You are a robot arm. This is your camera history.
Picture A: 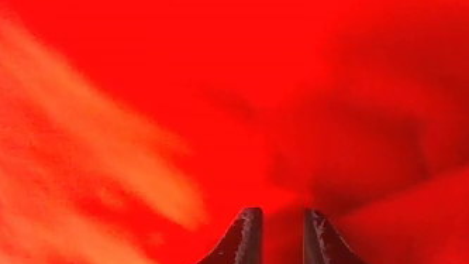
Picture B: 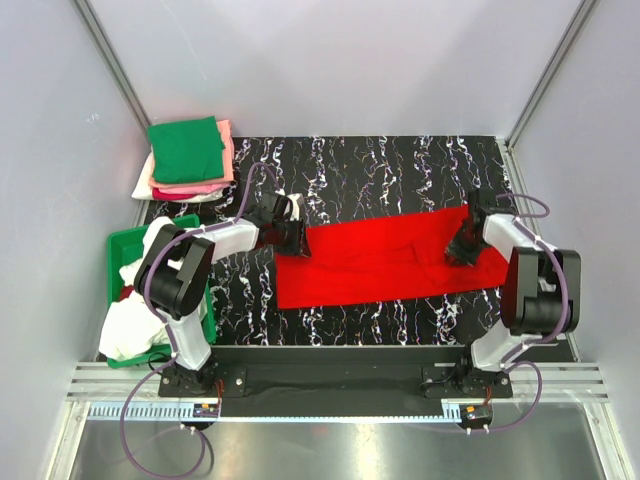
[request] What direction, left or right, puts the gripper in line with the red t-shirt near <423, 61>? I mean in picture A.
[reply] right
